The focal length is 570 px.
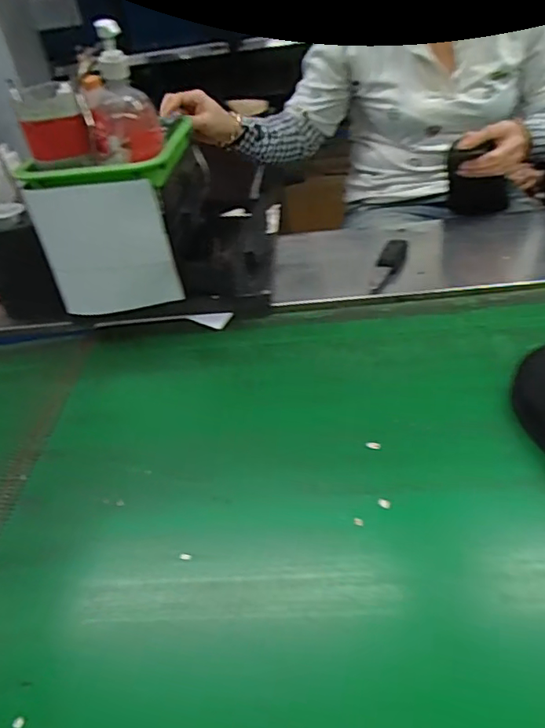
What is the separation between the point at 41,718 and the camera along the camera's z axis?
1.388 feet

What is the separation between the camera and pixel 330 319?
794 mm

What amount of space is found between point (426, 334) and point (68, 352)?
1.615 ft

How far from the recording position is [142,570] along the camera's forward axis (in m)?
0.51

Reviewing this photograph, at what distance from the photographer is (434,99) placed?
1062mm

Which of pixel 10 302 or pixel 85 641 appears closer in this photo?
pixel 85 641

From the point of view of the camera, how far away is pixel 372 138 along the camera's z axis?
1186 millimetres

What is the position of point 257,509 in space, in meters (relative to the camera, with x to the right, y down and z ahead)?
(-0.014, 0.140, 0.550)

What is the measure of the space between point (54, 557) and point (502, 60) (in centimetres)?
107.7

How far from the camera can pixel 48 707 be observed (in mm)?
428

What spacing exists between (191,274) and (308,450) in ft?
1.09

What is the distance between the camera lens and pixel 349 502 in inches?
21.46

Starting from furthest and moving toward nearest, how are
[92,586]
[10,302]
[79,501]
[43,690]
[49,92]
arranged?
[10,302] > [49,92] > [79,501] > [92,586] > [43,690]

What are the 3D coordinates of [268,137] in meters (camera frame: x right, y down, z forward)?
(-0.008, -0.430, 1.077)

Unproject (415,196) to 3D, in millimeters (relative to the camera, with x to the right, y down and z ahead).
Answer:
(294, -344, 1170)

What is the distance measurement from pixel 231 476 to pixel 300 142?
31.35 inches

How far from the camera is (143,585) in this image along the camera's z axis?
499 mm

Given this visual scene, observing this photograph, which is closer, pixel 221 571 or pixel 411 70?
pixel 221 571

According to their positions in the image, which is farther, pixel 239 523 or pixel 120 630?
pixel 239 523

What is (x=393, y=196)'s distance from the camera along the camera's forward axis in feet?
3.92

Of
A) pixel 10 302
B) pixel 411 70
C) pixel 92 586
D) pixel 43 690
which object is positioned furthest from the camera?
pixel 411 70

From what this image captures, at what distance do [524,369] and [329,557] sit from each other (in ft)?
0.97

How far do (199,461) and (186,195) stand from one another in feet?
1.29
